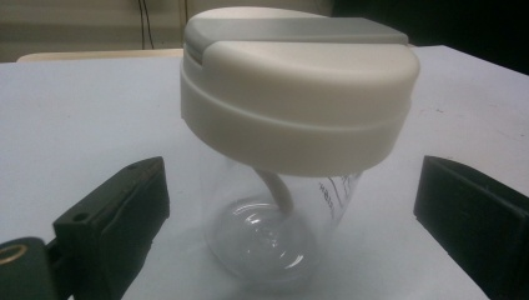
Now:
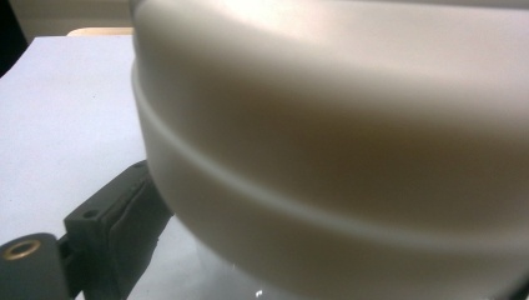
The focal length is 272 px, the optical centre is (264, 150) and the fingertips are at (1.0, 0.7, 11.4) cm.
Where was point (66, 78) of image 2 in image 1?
[36, 100]
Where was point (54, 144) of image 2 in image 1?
[40, 158]
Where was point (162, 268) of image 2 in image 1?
[166, 241]
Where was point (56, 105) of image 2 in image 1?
[32, 125]
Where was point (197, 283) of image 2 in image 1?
[198, 247]
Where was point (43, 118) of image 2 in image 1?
[21, 137]
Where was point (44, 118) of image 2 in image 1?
[22, 137]
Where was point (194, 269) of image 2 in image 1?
[194, 238]
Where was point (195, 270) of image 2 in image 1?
[195, 239]
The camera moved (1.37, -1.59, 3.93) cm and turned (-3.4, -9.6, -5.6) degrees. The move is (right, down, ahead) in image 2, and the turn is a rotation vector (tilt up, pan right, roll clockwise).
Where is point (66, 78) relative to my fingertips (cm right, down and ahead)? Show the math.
Same point in image 1: (36, 100)
Lens distortion: small
With the camera's turn undone = (36, 100) rotated by (3.4, 9.6, 5.6) degrees = (108, 72)
Parallax in x = 108 - 66 = 42 px
Pixels from centre = 108 - 264 = -156 px
Depth = (focal length * move right - pixels from centre * move ahead) / parallax = (272 * 1.37 - (-156) * 3.93) / 42 = (372.64 - (-613.08)) / 42 = 985.72 / 42 = 23.5 cm
Right of the camera ~ -17.3 cm
Down from the camera ~ -6.3 cm
From the fingertips = (right, down, depth) - fingertips = (-17.3, -6.3, 23.5) - (1.0, 0.7, 11.4) = (-18.3, -7.0, 12.1) cm
Between the fingers? no
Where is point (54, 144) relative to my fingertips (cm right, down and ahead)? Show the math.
Same point in image 1: (40, 158)
Lens distortion: small
With the camera's turn undone = (40, 158) rotated by (3.4, 9.6, 5.6) degrees = (108, 124)
Parallax in x = 108 - 54 = 54 px
Pixels from centre = 108 - 264 = -156 px
Depth = (focal length * move right - pixels from centre * move ahead) / parallax = (272 * 1.37 - (-156) * 3.93) / 54 = (372.64 - (-613.08)) / 54 = 985.72 / 54 = 18.3 cm
Right of the camera ~ -14.3 cm
Down from the camera ~ -0.4 cm
From the fingertips = (right, down, depth) - fingertips = (-14.3, -0.4, 18.3) - (1.0, 0.7, 11.4) = (-15.3, -1.1, 6.9) cm
Between the fingers? no
